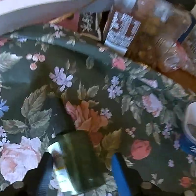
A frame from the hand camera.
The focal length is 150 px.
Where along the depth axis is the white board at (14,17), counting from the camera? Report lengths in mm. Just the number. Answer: 153
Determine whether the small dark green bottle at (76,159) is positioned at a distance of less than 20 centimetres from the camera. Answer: yes
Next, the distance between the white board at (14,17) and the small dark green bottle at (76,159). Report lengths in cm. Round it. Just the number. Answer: 19
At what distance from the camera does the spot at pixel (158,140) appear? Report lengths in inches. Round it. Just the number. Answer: 8
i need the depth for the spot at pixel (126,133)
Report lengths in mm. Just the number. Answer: 207
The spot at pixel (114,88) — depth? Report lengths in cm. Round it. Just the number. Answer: 22
